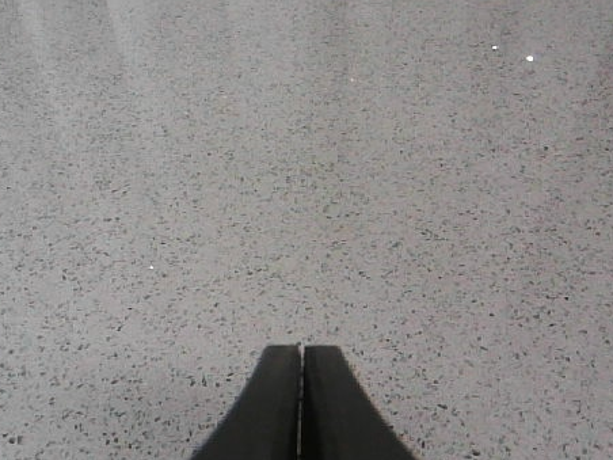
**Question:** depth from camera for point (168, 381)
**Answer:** Roughly 12.0 in from the viewpoint.

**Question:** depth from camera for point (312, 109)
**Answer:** Roughly 18.0 in from the viewpoint.

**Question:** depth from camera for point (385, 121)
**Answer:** Roughly 17.5 in from the viewpoint.

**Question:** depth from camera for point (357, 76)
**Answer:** Roughly 19.1 in from the viewpoint.

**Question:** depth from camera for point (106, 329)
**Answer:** Roughly 12.9 in from the viewpoint.

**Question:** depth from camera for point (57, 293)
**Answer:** Roughly 13.6 in from the viewpoint.

